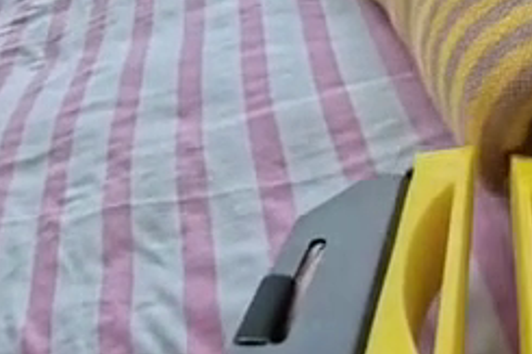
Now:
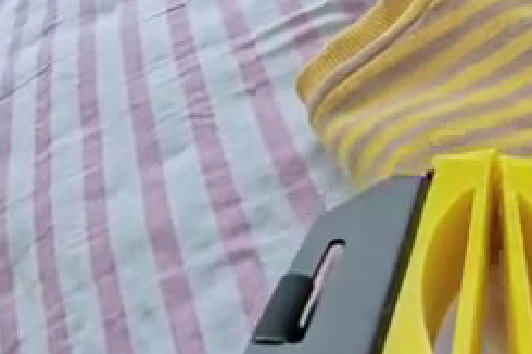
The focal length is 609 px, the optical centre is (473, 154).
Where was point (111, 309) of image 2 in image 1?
[143, 13]
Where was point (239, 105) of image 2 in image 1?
out of view
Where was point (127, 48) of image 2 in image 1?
out of view
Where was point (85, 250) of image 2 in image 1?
out of view
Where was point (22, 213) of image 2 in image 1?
out of view
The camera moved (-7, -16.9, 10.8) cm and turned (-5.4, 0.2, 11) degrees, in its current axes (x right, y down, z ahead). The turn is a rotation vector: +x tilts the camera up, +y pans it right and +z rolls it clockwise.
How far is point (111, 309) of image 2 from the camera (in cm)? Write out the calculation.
Match in image 1: (143, 13)
Lens distortion: too large to triangulate
Estimated depth ≈ 27.6 cm
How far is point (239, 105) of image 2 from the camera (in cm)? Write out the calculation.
Match in image 1: out of view, so can't triangulate
Estimated depth ≈ 35.1 cm
